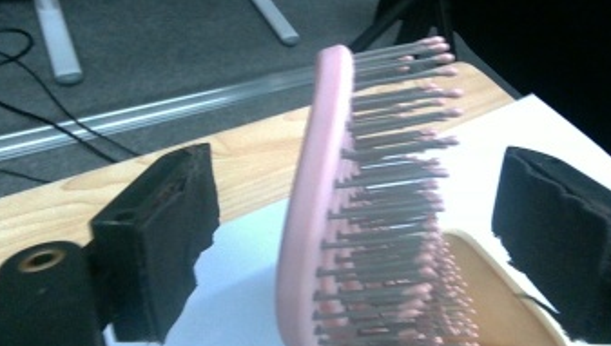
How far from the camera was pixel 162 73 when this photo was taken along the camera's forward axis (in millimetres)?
1251

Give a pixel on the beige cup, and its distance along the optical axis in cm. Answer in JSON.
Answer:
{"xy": [517, 339], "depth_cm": 17.5}

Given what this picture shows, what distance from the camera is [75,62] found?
1.157 m

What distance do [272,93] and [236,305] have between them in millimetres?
1089

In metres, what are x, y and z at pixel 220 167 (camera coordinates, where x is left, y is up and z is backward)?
(0.071, 0.005, -0.335)

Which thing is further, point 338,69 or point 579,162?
point 579,162

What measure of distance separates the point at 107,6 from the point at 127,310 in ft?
5.332

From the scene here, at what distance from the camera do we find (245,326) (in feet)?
0.799

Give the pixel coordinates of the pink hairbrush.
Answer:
(361, 211)

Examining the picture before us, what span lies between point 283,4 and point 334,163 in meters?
1.704

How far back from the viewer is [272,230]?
285 mm

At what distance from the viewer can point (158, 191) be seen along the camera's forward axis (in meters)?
0.074

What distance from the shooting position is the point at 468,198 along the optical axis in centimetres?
33.7

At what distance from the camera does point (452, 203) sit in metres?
0.331

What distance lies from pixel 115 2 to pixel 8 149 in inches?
27.92

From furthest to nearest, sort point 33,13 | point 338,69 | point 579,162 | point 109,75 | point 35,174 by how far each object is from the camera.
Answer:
point 33,13, point 109,75, point 35,174, point 579,162, point 338,69

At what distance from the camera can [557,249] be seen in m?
0.078

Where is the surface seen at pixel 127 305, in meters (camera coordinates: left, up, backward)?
(0.030, -0.023, -0.069)

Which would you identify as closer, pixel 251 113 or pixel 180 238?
pixel 180 238
